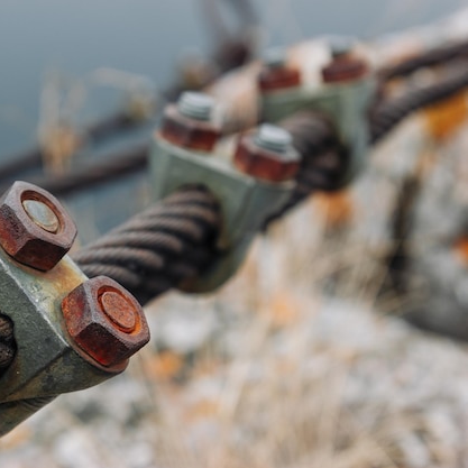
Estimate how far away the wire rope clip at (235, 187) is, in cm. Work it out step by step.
Endpoints: (207, 94), (207, 292)
Real size ~ 6.3 cm
Size in the image = 292 - 94 = 198 px
Focal length ~ 1650 px
Distance from the camera = focal length * real size / size in the image = 1650 * 6.3 / 198 = 52.5 cm
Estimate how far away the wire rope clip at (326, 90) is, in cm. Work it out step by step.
Endpoints: (339, 37), (339, 186)
Real size ~ 5.4 cm
Size in the image = 186 - 37 = 149 px
Distance from the camera = focal length * real size / size in the image = 1650 * 5.4 / 149 = 59.8 cm
